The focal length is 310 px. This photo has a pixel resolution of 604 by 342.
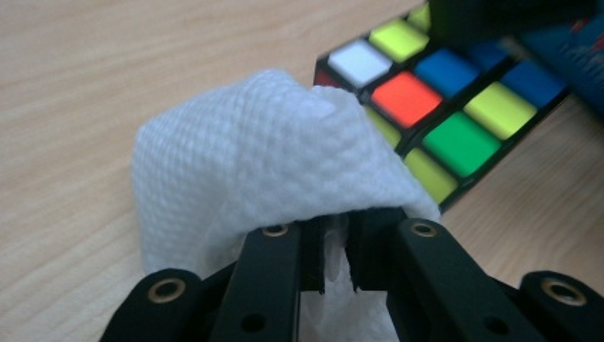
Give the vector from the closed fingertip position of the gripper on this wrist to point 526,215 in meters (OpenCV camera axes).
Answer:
(0.088, 0.012, 0.020)

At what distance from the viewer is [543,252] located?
0.411ft

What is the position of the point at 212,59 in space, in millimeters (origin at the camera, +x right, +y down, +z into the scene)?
(-49, -62, 170)

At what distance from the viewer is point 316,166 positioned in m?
0.068

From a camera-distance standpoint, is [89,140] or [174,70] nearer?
[89,140]

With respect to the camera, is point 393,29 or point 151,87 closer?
point 393,29

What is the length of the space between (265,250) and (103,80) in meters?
0.146

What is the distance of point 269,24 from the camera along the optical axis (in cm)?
18.8

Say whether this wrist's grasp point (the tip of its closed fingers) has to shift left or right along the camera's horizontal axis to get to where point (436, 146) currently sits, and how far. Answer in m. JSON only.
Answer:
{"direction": "right", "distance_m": 0.025}

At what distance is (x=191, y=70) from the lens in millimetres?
164

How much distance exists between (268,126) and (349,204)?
26 millimetres

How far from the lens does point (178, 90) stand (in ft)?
0.513

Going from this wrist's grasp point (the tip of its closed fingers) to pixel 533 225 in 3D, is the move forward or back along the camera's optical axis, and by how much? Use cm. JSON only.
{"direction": "forward", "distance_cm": 1.8}

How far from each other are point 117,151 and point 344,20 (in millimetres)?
151

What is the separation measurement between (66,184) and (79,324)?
0.057 metres

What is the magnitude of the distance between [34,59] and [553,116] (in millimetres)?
277

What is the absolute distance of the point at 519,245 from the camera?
12.6cm

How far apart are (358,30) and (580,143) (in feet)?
0.440

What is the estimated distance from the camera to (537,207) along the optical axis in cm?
13.6

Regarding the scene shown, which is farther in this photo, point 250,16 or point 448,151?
point 250,16

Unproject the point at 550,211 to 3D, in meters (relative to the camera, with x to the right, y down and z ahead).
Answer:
(0.110, 0.018, 0.135)

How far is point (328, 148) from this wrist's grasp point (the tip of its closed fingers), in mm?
47

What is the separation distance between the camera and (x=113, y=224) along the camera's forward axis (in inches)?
4.70

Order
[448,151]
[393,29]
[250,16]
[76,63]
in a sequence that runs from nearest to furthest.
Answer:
1. [448,151]
2. [393,29]
3. [76,63]
4. [250,16]

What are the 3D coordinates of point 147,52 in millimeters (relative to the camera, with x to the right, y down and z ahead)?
(-85, -66, 169)

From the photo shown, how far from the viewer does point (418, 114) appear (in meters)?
0.083

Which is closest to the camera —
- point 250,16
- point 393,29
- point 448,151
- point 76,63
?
point 448,151
